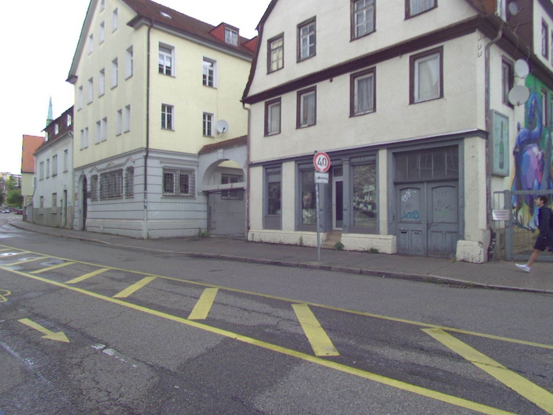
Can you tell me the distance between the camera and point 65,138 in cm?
2848

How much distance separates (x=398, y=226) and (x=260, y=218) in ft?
21.6

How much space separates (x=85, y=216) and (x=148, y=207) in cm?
1040

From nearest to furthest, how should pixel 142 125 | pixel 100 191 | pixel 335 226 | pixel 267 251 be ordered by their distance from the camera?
pixel 267 251 < pixel 335 226 < pixel 142 125 < pixel 100 191

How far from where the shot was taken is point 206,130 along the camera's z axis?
843 inches

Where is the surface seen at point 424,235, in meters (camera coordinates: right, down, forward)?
(4.67, 0.87, 11.93)

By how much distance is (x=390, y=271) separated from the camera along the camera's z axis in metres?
9.29

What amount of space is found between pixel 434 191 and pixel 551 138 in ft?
25.9

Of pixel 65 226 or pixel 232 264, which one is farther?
pixel 65 226

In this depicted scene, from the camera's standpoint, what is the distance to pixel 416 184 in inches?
477

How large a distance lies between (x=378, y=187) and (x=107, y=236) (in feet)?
52.4

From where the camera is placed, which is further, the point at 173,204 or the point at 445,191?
the point at 173,204

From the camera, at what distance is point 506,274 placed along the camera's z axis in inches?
349

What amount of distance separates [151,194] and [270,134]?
7120mm

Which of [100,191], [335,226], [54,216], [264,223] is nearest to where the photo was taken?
[335,226]

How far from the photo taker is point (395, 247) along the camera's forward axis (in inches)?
491

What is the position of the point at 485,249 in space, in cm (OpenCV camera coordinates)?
(577, 113, 1045)

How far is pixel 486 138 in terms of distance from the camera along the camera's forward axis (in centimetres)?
1096

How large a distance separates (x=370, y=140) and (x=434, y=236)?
377 cm

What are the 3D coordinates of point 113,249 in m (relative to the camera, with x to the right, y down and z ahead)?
(-6.90, 1.74, 15.65)

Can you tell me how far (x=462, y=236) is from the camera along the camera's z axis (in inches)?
431

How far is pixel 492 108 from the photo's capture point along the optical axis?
11.1m

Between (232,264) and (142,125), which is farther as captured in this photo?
(142,125)
